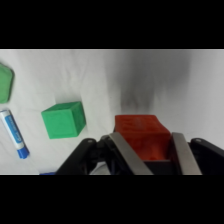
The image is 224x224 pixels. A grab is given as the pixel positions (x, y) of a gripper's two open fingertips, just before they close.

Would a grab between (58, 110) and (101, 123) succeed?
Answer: No

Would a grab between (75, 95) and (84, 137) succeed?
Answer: Yes

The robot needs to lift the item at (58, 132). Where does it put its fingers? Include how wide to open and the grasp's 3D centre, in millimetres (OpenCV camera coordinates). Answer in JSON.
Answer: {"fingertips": [[49, 103], [83, 133]], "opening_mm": 88, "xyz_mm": [-90, 11, 240]}

